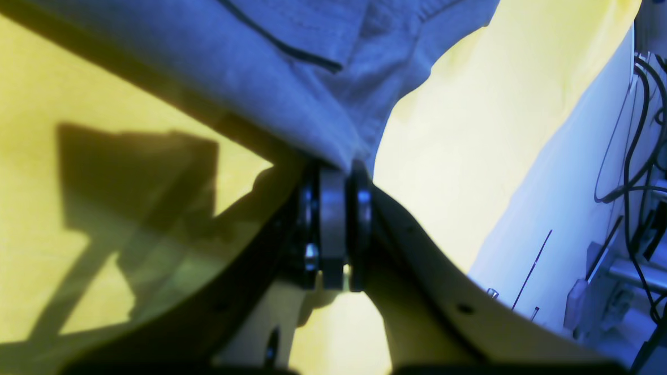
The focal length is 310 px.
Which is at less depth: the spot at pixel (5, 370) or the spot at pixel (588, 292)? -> The spot at pixel (5, 370)
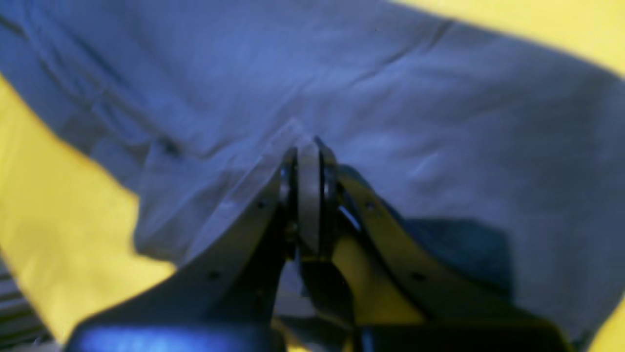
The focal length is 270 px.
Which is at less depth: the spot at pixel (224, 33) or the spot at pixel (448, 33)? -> The spot at pixel (448, 33)
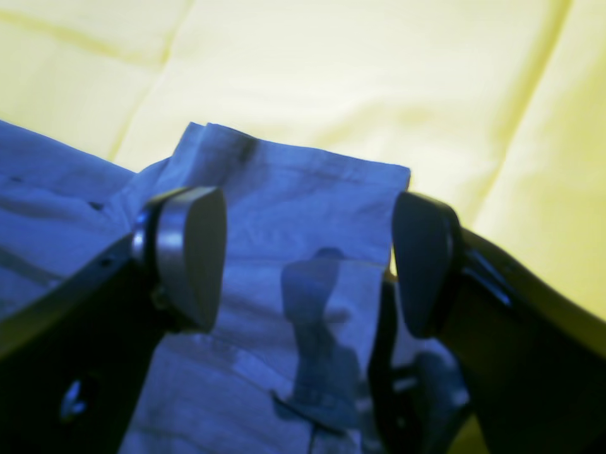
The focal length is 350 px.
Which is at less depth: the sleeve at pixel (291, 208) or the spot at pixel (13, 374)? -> The spot at pixel (13, 374)
